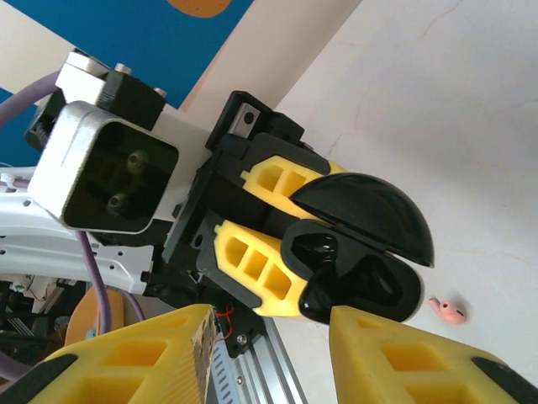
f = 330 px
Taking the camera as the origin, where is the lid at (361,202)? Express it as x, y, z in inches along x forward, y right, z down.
(4.4, 1.3, 0.0)
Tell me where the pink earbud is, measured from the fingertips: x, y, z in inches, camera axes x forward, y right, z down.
(7.3, 6.0, 2.3)
